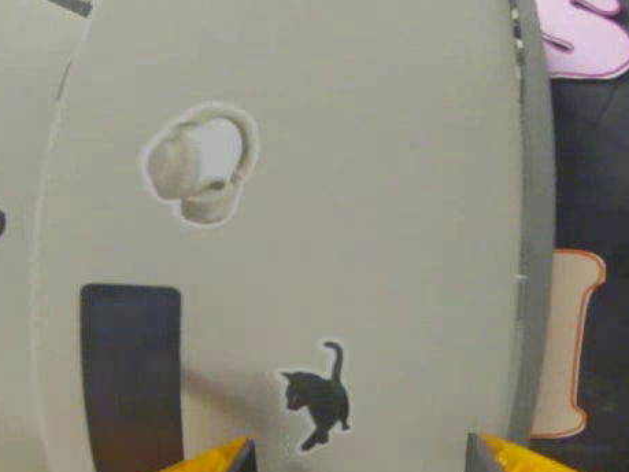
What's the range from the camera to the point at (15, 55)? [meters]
That's 0.363 m.
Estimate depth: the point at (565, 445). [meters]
0.506 m, roughly.
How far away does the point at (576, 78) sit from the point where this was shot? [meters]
I'd say 0.531 m.
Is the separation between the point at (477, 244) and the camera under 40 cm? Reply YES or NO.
YES
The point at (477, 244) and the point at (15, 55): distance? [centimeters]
I'd say 50.2 cm.
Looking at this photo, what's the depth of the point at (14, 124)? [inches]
Close to 15.0 in.
